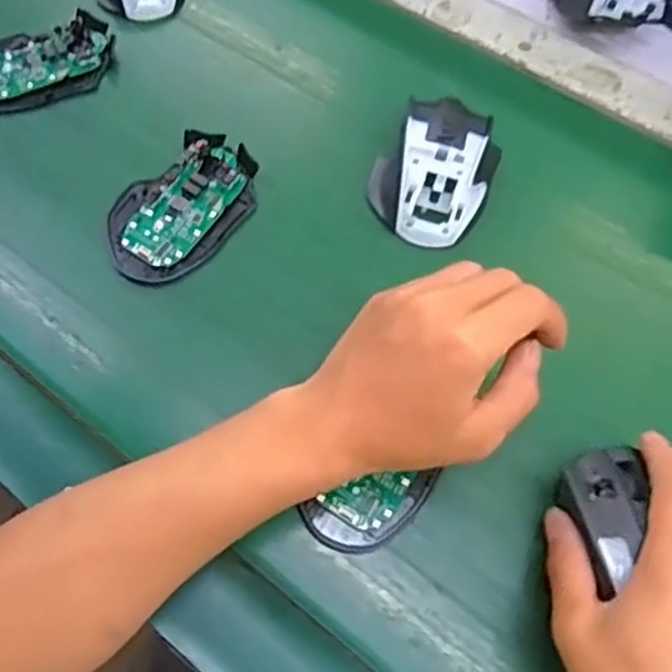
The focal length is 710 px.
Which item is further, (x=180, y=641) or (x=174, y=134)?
(x=174, y=134)

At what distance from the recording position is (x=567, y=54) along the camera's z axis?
0.557 metres

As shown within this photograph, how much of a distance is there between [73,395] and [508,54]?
1.336 feet

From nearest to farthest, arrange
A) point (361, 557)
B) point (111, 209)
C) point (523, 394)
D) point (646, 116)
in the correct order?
point (523, 394) → point (361, 557) → point (111, 209) → point (646, 116)

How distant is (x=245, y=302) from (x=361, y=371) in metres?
0.137

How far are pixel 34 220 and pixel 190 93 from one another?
0.146 meters

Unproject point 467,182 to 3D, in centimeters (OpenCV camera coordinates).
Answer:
(8.1, -10.0, 46.1)

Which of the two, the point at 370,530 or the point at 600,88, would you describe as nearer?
the point at 370,530

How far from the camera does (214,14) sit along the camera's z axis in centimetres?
53.9

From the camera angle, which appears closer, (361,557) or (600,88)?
(361,557)

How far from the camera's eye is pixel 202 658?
1.192ft

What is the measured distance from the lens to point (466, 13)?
0.563 m

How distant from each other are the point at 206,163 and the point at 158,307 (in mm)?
105

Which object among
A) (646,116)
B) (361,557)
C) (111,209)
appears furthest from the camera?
(646,116)

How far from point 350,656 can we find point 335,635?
0.011 m

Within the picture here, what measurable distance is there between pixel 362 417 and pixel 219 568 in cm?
12.3

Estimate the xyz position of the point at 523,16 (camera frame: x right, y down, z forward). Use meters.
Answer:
(0.147, -0.256, 0.567)

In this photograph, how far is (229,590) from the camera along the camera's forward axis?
37.6cm

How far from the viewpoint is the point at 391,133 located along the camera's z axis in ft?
1.614

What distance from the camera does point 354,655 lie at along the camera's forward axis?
14.76 inches

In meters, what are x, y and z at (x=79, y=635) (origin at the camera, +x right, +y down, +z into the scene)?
(-0.116, 0.132, 0.320)

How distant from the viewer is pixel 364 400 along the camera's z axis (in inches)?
12.74

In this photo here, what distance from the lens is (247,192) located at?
462mm
